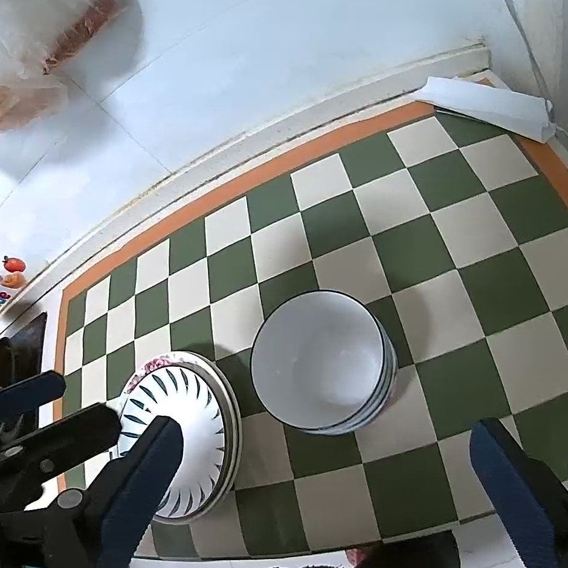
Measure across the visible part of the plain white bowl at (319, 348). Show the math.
Physical size ≈ 11.5 cm
Edge pixels: (318, 290), (318, 429)
Size in pixels = 429 - 290 = 139 px
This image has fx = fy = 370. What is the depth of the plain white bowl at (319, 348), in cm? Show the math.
Distance from the camera = focal length × physical size / size in pixels = 370 × 11.5 / 139 = 30.6 cm
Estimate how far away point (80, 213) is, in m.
0.56
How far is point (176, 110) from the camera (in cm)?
44.9
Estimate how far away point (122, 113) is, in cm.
42.0
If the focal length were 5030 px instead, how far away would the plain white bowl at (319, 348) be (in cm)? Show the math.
Distance from the camera = focal length × physical size / size in pixels = 5030 × 11.5 / 139 = 416.2 cm
